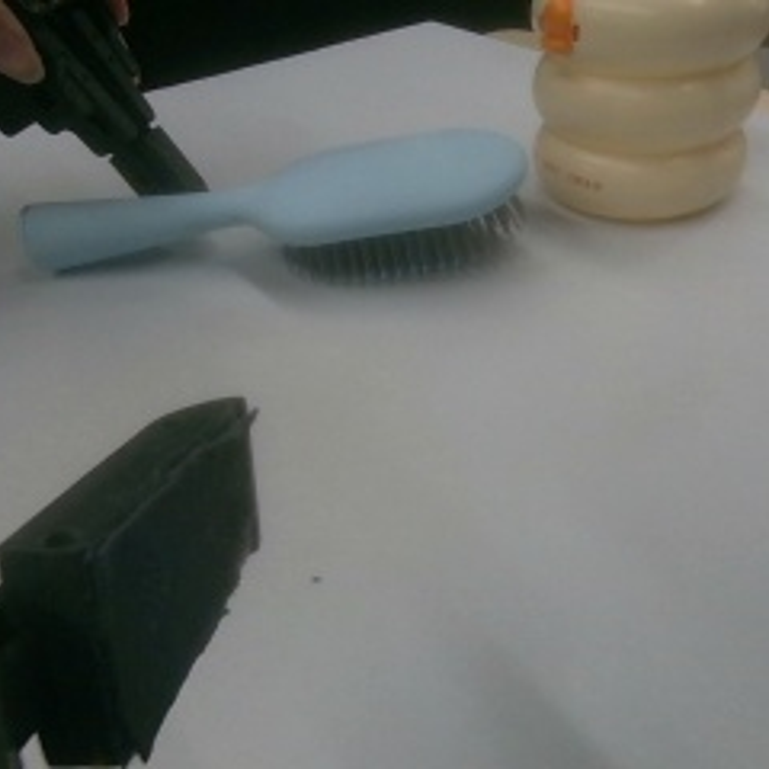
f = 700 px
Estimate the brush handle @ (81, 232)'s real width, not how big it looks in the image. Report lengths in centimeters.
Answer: 2.2 centimeters
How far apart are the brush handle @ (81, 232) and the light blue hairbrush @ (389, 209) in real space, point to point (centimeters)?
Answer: 14.1 centimeters
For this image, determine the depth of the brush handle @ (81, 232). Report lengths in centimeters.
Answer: 30.3 centimeters
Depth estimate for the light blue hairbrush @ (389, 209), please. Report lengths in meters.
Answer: 0.276 meters
